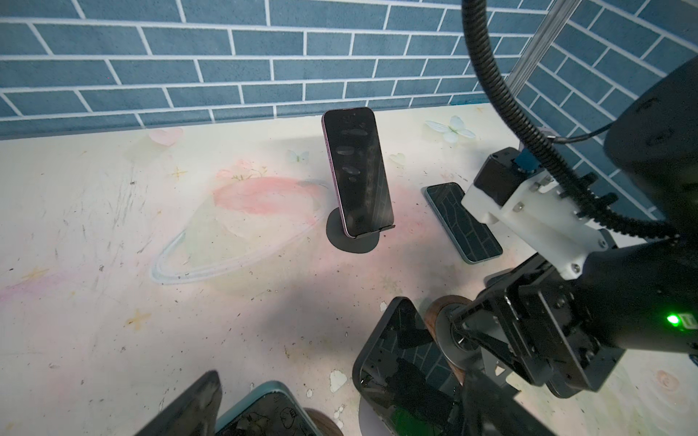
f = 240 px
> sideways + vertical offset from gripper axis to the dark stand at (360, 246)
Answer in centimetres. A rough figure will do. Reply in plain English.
To center the dark stand at (360, 246) on the tool axis, the gripper moves 3 cm right and 9 cm down.
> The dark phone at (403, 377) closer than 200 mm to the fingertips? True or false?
True.
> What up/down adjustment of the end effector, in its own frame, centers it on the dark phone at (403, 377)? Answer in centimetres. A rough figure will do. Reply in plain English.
The up/down move of the end effector in its own frame that lines it up with the dark phone at (403, 377) is 7 cm down.
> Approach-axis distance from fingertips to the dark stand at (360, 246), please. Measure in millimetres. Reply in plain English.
The gripper's remaining advance to be level with the dark stand at (360, 246) is 259 mm.
